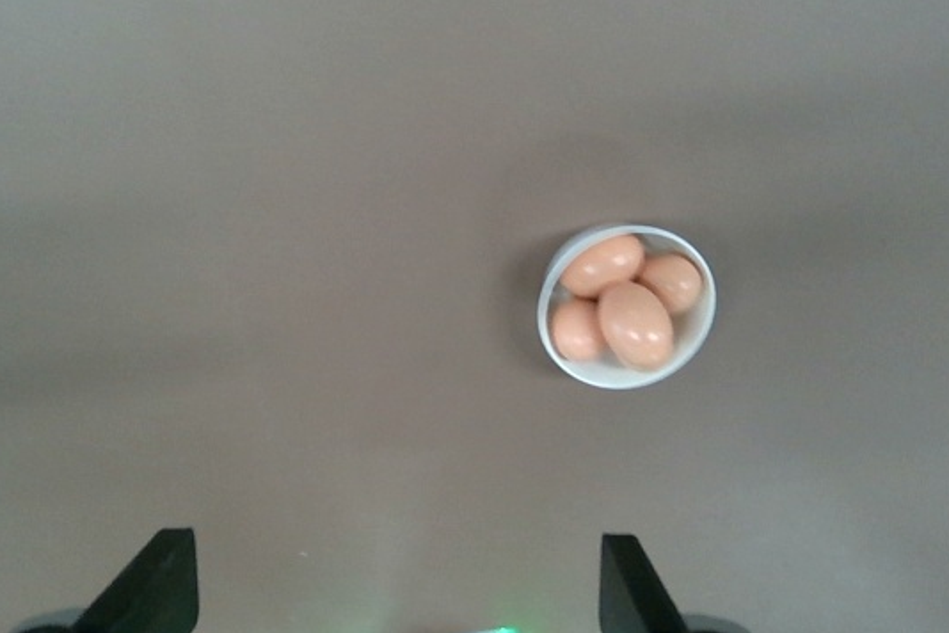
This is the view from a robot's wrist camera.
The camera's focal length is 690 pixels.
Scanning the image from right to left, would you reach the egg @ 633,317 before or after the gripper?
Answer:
Before.
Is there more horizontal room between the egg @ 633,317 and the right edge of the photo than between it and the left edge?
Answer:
No.
